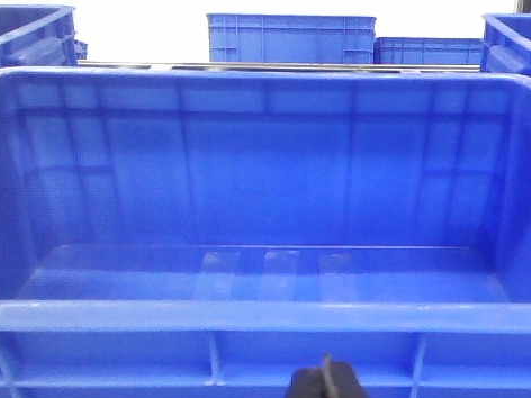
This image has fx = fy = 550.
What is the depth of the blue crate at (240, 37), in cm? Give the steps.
Real size ≈ 34.3 cm
Edge pixels: (209, 37), (373, 40)
Size in the image = sqrt((373 - 209)^2 + (40 - 37)^2) = 164 px
Distance = focal length * real size / size in the image = 550 * 34.3 / 164 = 115.0 cm
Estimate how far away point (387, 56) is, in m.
1.28
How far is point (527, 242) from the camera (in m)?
0.40
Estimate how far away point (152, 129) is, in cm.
43.8
